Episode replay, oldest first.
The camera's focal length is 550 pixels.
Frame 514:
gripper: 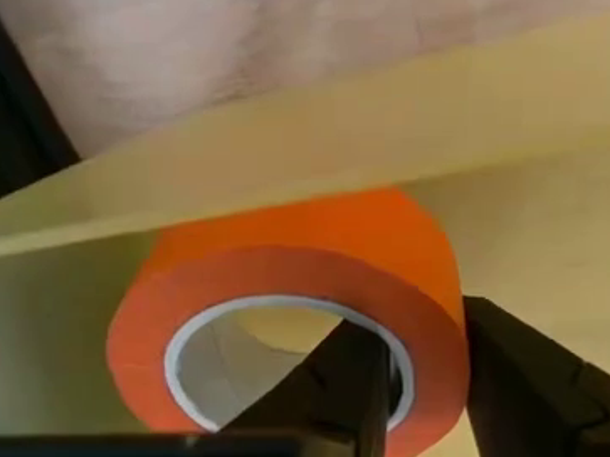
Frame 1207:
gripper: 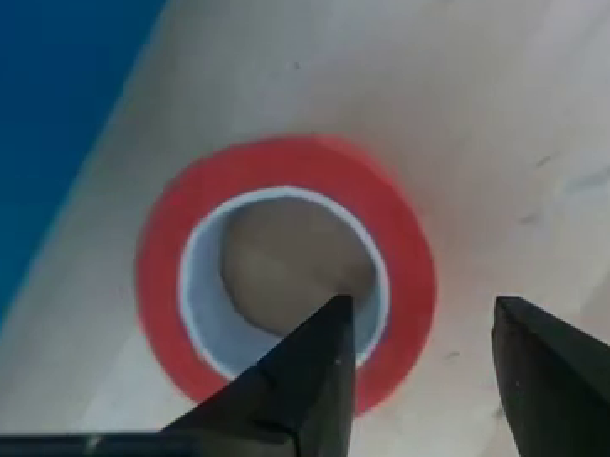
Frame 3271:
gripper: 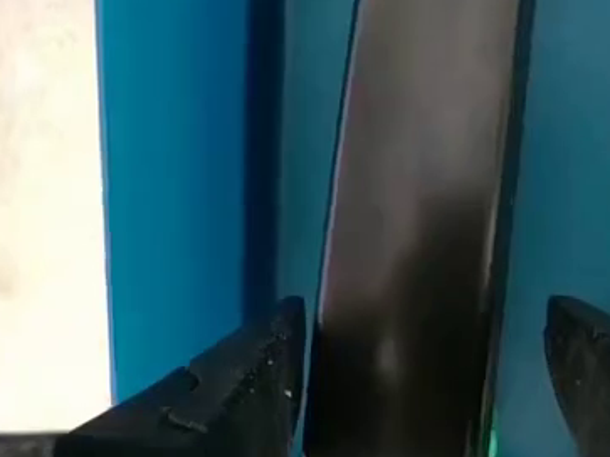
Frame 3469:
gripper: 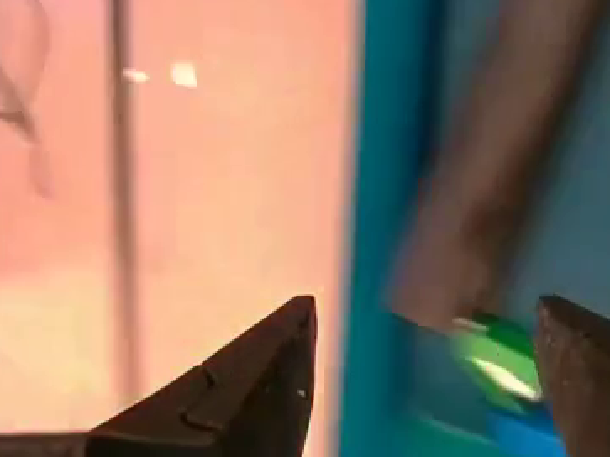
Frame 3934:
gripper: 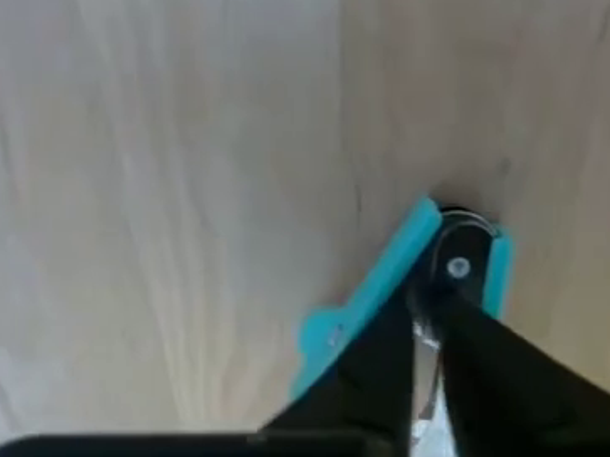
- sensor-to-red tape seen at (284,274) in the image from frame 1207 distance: 13.3 centimeters.
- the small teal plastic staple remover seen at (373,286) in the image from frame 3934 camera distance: 11.2 centimeters.
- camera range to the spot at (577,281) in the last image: 11.1 centimeters.
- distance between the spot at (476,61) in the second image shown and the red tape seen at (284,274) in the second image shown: 6.6 centimeters.
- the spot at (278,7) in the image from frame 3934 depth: 9.1 centimeters.
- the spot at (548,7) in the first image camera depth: 9.6 centimeters.
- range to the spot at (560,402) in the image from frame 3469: 8.8 centimeters.
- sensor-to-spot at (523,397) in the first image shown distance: 6.9 centimeters.
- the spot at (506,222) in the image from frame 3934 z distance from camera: 10.6 centimeters.
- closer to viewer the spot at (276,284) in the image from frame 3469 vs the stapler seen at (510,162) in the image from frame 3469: The stapler seen at (510,162) in the image from frame 3469.
